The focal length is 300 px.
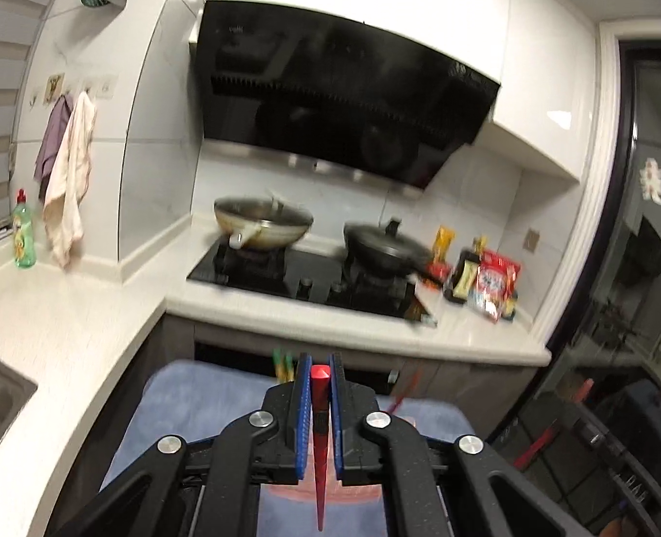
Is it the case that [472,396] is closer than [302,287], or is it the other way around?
[302,287]

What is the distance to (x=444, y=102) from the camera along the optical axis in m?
0.74

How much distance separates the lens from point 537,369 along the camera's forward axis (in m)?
0.94

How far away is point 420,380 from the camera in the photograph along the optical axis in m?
0.85

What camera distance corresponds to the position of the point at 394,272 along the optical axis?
0.93 meters

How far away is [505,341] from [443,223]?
599 mm

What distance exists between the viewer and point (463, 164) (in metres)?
1.20

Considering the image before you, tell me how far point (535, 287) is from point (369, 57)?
1.08 metres

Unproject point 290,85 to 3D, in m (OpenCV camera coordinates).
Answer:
(-0.109, -0.525, 0.740)

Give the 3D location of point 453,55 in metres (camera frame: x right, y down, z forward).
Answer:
(0.365, -0.630, 0.661)

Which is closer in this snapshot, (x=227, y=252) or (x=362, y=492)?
(x=362, y=492)

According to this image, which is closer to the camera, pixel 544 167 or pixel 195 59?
pixel 195 59

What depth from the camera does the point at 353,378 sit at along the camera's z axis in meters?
0.82

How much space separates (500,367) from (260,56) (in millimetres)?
1233

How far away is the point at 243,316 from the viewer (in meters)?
0.69

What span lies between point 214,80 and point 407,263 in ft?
2.72

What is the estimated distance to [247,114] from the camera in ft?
2.97

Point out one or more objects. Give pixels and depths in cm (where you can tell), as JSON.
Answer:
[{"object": "blue cloth", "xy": [201, 404], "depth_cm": 46.5}, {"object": "lidded black pan", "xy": [385, 249], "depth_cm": 87.8}, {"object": "red chopstick", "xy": [320, 453]}, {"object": "green bottle", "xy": [23, 231]}, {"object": "wok", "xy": [266, 224], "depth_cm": 81.0}, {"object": "white counter", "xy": [75, 317], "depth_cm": 45.9}]
